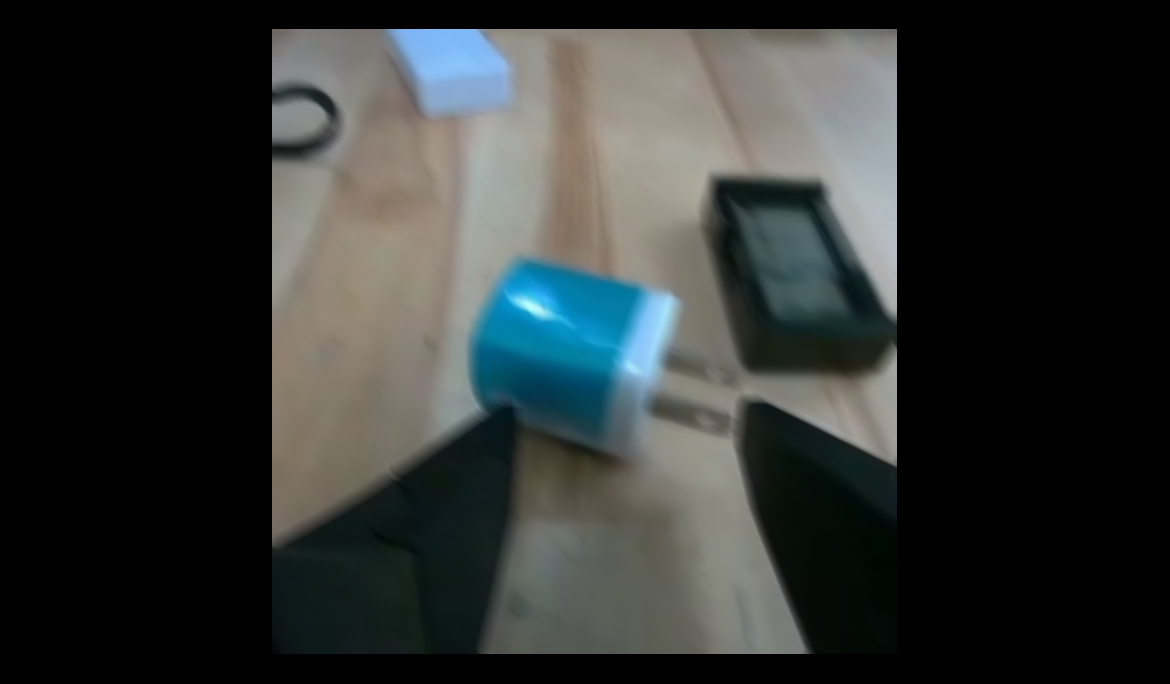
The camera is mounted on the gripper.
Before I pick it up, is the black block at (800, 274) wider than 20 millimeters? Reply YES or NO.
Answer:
YES
